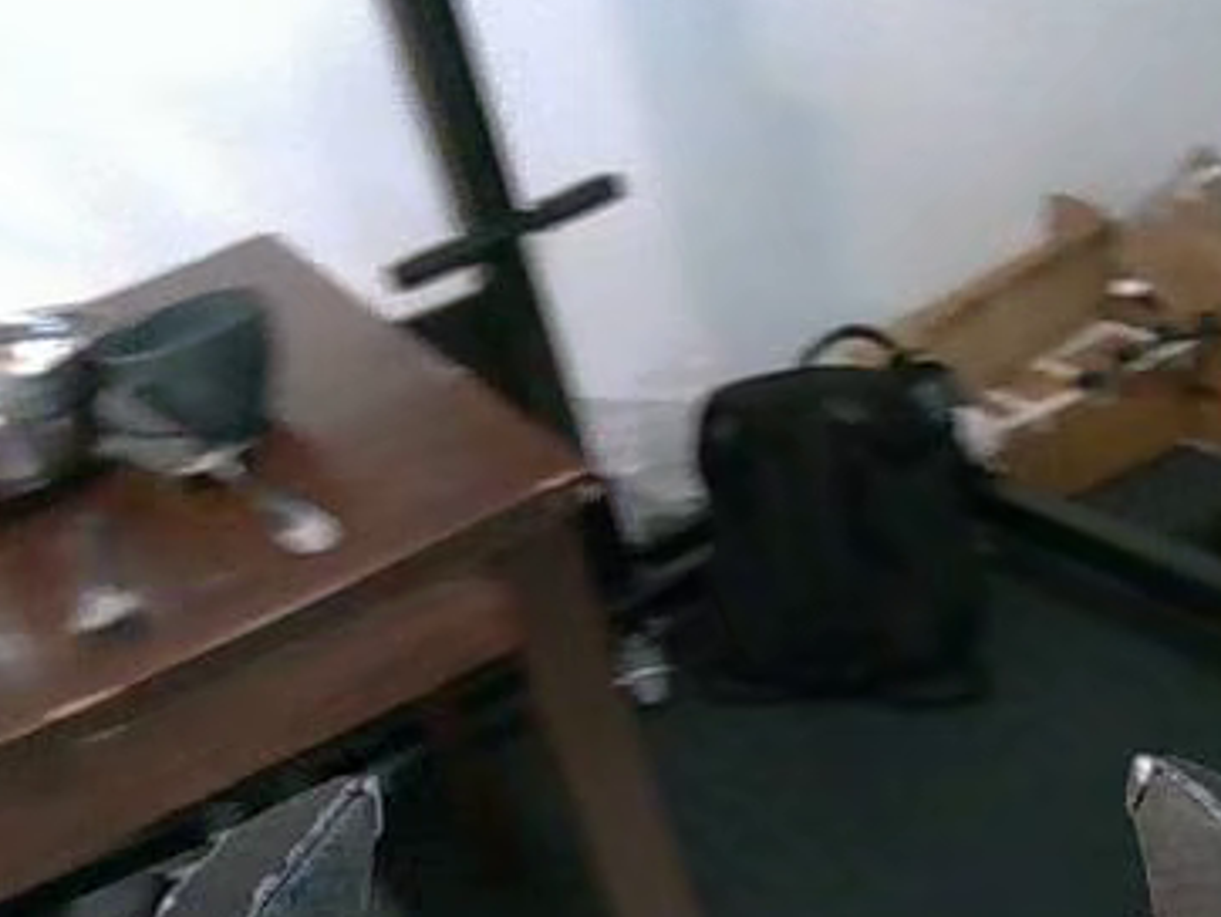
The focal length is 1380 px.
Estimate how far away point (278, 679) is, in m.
0.545
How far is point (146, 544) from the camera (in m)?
0.632
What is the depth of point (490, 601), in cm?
57.3
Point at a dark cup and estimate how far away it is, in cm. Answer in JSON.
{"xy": [183, 369], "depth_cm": 67.6}
